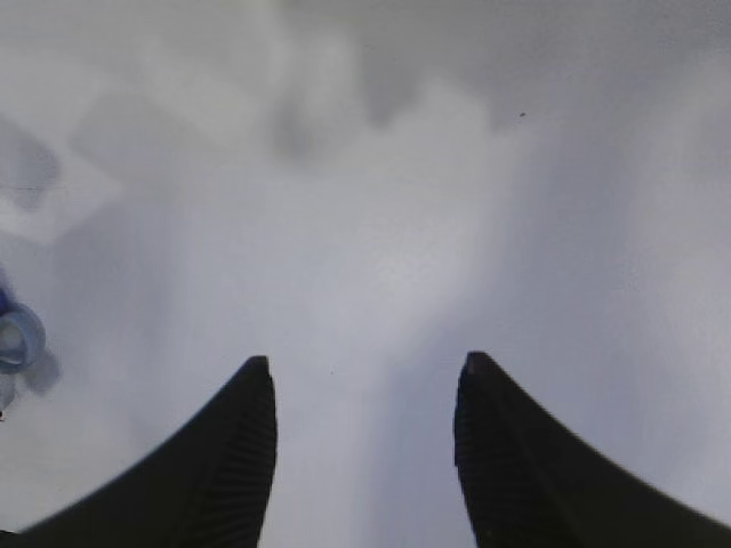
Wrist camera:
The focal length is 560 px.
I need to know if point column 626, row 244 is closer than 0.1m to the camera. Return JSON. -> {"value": false}
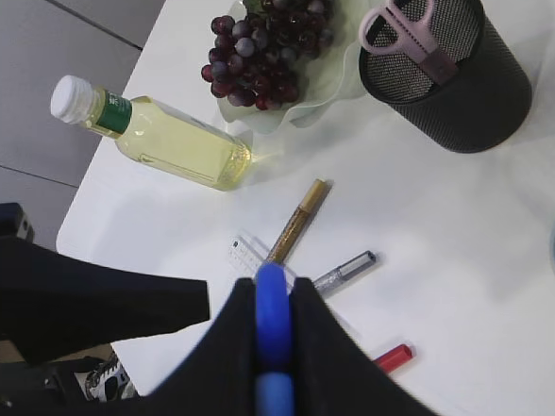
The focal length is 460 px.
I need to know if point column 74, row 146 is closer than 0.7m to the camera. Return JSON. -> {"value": false}
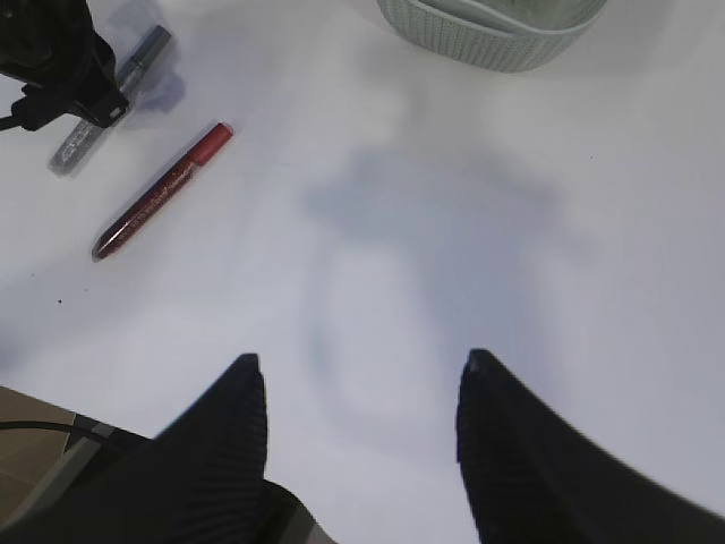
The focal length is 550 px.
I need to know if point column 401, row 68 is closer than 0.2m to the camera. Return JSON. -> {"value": false}
